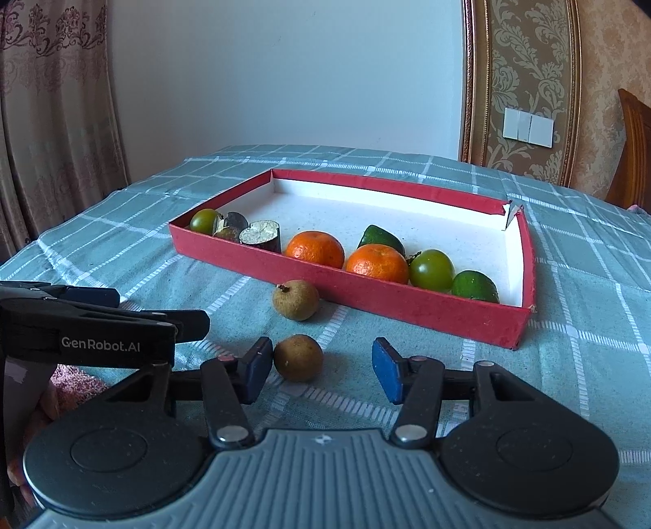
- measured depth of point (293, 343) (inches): 6.3
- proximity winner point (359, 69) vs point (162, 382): point (162, 382)
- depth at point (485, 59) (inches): 22.9
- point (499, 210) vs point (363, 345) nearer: point (363, 345)
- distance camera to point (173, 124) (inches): 36.1
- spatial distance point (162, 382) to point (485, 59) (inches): 36.3
